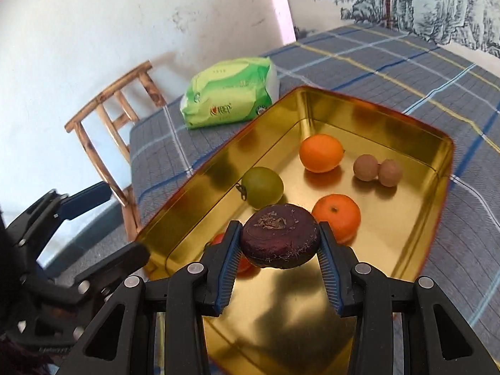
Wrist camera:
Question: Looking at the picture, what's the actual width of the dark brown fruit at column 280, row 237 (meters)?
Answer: About 0.039 meters.

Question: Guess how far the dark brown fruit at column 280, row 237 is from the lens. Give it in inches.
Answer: About 3.9 inches.

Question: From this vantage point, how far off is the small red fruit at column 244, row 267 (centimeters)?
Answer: About 15.9 centimeters.

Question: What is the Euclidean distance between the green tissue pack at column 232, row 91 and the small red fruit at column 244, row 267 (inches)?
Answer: About 8.0 inches.

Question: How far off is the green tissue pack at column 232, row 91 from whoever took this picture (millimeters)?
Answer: About 259 millimeters.

